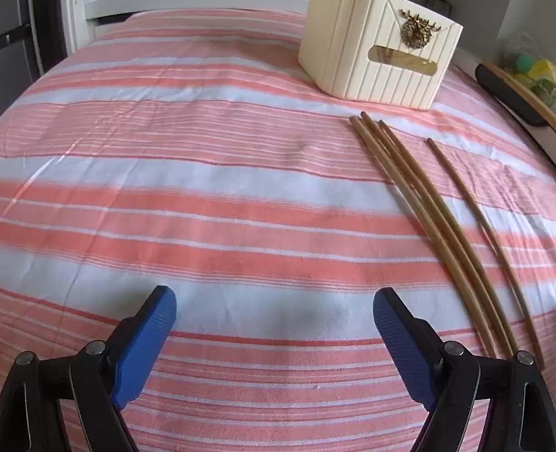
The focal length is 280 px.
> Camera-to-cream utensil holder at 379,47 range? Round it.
approximately 0.22 m
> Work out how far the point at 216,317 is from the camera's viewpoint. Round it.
approximately 0.12 m
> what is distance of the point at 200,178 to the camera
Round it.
approximately 0.17 m
